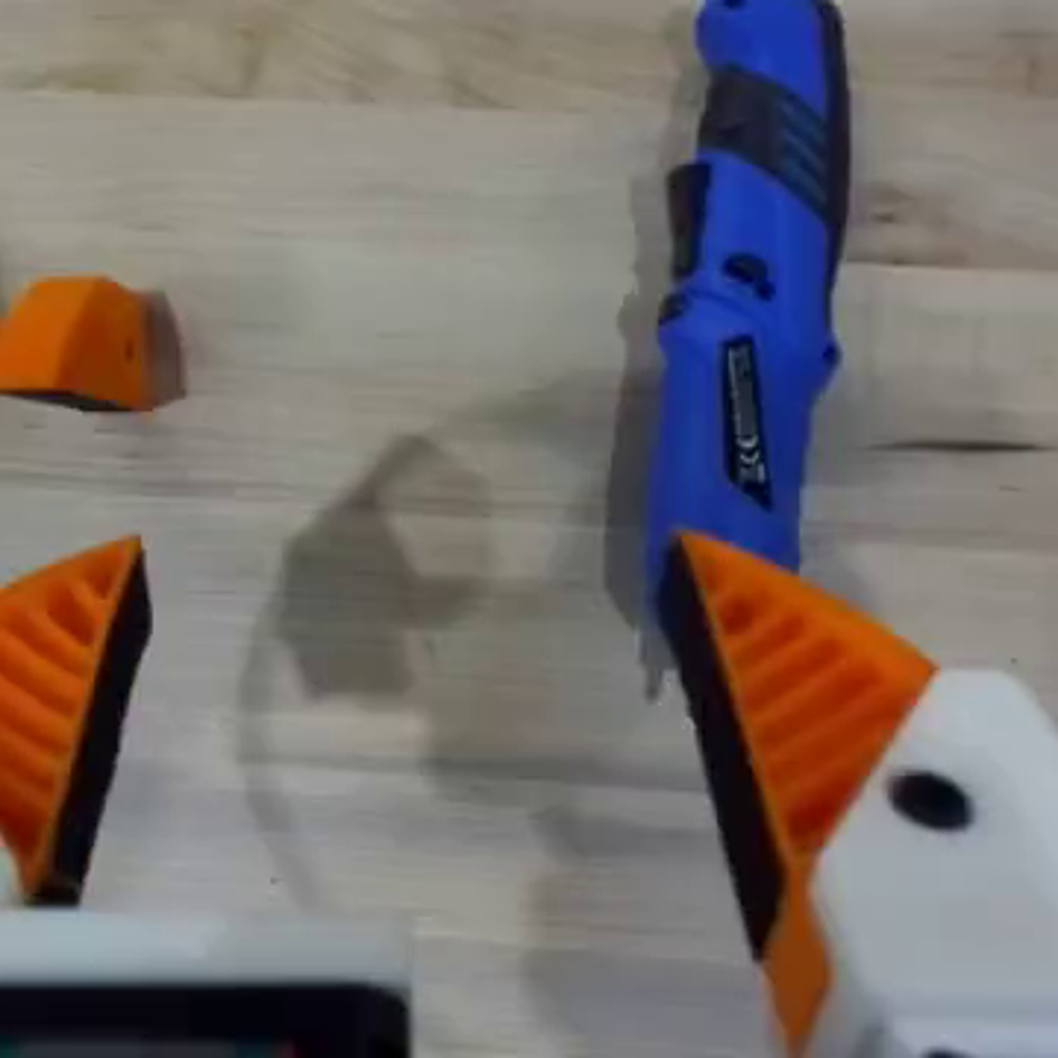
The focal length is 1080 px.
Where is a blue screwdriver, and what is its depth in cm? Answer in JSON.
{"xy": [750, 327], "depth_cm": 31.8}
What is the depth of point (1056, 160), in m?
0.353
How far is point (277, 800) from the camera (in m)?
0.374
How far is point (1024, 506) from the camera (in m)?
0.356
